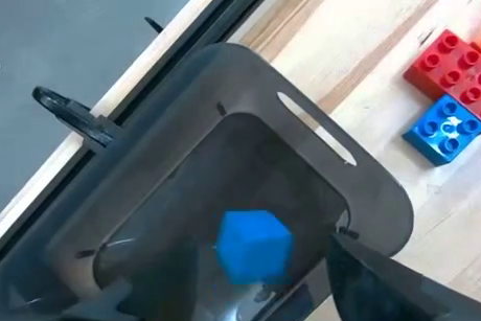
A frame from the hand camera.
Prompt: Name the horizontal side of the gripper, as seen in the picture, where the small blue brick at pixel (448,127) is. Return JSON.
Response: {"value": "right"}

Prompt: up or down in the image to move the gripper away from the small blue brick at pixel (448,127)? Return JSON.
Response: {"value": "down"}

